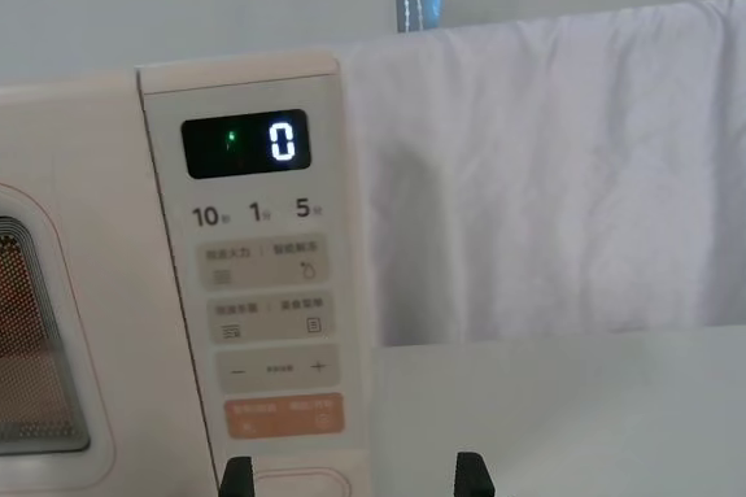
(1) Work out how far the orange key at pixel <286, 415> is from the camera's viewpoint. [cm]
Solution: It's 25.2 centimetres away.
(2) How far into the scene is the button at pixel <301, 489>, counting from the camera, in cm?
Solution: 26.8 centimetres from the camera.
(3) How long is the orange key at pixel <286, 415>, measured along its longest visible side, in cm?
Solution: close to 5.8 centimetres
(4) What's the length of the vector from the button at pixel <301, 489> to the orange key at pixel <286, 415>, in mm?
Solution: It's about 46 millimetres.
